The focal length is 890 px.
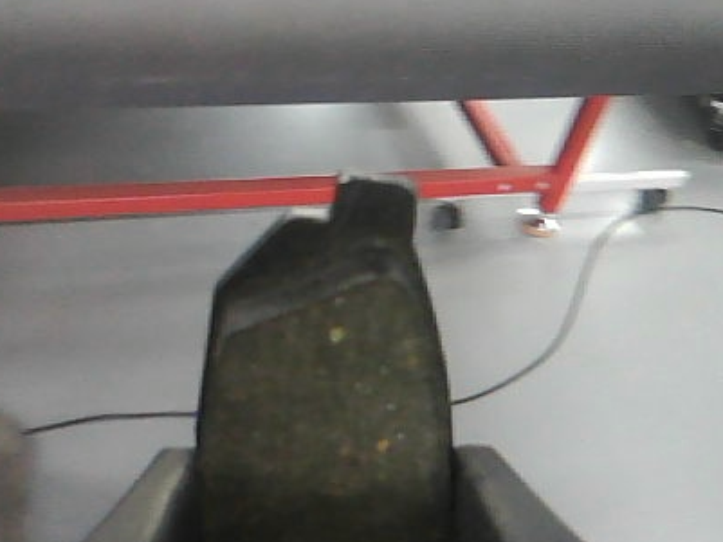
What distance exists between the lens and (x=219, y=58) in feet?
2.332

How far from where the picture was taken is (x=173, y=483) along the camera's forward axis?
0.109 meters

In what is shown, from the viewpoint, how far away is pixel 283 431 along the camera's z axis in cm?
11.6

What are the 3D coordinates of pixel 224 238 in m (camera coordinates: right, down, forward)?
(-0.254, -0.060, 1.631)

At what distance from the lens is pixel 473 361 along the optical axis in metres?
1.478

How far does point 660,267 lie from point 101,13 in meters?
1.334

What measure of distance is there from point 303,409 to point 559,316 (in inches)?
60.24

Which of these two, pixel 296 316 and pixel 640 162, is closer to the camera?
pixel 296 316

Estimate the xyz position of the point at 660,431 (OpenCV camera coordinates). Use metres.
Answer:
(0.470, 0.254, 1.424)

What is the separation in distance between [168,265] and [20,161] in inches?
15.74

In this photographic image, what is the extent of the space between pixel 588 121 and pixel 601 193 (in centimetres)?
26.4

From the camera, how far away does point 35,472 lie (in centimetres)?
120.1

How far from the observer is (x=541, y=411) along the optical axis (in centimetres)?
141.9

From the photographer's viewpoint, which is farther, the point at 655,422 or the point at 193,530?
the point at 655,422

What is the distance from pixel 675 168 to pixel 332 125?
2.552ft

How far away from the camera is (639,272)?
5.675ft

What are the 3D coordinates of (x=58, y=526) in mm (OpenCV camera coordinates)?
(-395, 334, 1145)

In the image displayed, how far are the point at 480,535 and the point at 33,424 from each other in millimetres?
1273

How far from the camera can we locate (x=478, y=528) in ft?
0.339

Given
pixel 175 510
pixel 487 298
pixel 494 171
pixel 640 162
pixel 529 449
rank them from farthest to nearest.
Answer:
pixel 640 162 > pixel 494 171 > pixel 487 298 > pixel 529 449 > pixel 175 510

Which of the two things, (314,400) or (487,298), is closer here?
(314,400)

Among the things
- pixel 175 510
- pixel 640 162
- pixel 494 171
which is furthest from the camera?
pixel 640 162

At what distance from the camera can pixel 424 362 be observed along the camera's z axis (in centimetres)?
11.8
